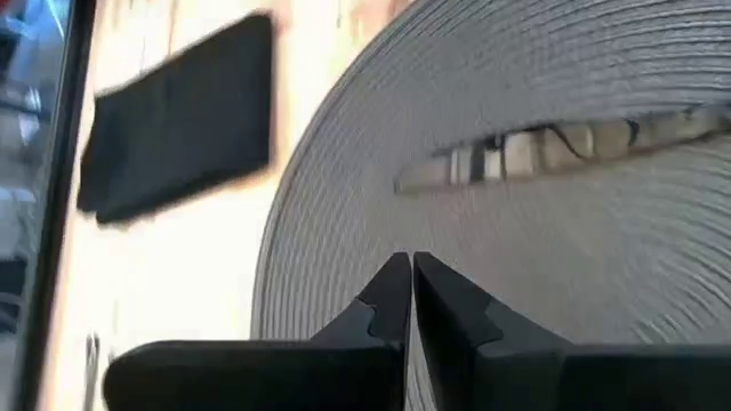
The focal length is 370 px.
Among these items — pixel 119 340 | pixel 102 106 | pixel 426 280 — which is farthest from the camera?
pixel 102 106

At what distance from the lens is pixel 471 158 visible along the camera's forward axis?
16.5 cm

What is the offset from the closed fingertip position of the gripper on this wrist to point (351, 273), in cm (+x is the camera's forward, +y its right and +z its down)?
(8.2, -1.9, 1.4)

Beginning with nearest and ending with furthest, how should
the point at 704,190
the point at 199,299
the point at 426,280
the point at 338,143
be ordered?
the point at 426,280 < the point at 704,190 < the point at 338,143 < the point at 199,299

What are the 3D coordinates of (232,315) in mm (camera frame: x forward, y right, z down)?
(237, -88, 69)

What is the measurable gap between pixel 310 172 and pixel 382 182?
0.165ft

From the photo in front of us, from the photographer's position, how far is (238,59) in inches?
10.42

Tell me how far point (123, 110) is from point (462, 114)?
330mm

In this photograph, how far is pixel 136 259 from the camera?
313mm

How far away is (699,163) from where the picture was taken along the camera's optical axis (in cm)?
12.2

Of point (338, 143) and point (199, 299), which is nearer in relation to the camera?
point (338, 143)

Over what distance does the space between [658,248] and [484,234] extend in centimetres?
5.9

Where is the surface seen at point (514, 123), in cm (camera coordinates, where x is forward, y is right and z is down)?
(15.7, 6.2, -3.6)

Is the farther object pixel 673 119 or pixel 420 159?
pixel 420 159

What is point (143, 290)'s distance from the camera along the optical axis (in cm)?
30.0

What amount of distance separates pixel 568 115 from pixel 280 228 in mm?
162

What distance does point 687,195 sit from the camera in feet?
0.403

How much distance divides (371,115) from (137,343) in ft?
0.856

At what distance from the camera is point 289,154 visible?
0.230m

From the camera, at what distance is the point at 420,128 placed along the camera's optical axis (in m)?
0.182

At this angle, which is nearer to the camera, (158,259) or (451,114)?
(451,114)

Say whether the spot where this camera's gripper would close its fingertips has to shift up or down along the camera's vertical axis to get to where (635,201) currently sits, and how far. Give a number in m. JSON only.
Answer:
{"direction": "up", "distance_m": 0.022}

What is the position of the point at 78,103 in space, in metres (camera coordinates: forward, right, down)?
(0.432, -0.343, -0.125)

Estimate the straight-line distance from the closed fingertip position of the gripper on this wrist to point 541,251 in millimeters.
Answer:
67

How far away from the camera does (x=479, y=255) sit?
0.157 meters

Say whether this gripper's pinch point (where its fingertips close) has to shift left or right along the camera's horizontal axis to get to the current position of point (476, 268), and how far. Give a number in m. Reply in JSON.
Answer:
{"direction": "right", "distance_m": 0.036}

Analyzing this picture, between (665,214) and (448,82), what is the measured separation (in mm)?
103
